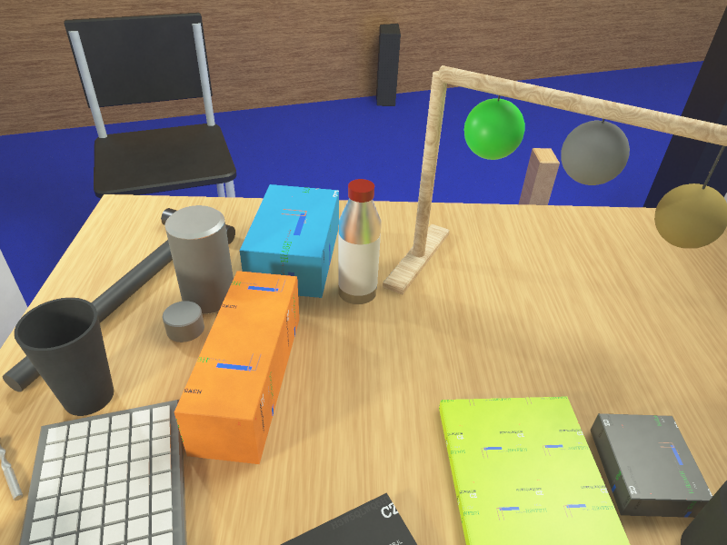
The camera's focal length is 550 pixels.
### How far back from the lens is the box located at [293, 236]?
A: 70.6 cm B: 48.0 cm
A: 70.6 cm

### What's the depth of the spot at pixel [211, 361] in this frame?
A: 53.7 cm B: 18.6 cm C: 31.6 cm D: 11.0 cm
A: 53.7 cm

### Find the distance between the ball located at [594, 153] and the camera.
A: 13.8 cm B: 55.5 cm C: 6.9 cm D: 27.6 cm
B: 55.5 cm

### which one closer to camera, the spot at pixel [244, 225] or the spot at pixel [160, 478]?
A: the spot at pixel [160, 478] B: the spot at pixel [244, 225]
A: the spot at pixel [160, 478]

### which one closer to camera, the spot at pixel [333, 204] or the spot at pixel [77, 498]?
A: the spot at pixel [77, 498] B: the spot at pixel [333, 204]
A: the spot at pixel [77, 498]

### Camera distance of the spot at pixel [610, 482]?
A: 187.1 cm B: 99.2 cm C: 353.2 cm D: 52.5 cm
D: 52.5 cm

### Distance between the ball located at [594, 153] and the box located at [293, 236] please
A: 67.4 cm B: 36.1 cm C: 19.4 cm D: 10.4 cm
B: 36.1 cm

